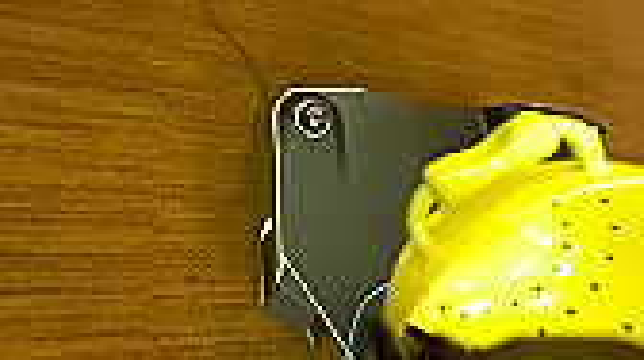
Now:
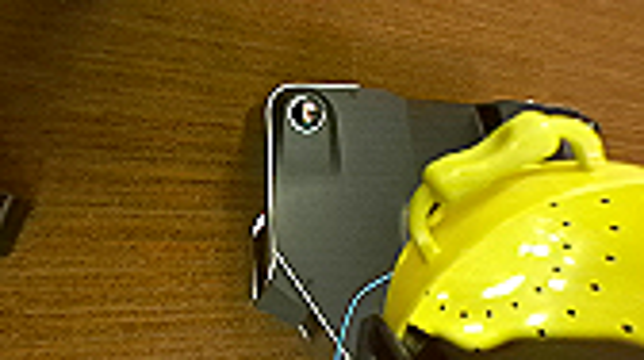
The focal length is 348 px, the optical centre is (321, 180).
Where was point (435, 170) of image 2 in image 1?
on the gripper
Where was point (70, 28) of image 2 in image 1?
out of view
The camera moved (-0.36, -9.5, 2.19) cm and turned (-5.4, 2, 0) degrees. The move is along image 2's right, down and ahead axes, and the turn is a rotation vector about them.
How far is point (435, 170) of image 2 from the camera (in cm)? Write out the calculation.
In image 1: it moves with the camera, so can't triangulate
Depth ≈ 14.6 cm
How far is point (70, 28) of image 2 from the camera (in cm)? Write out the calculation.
In image 1: out of view, so can't triangulate
Depth ≈ 70.2 cm
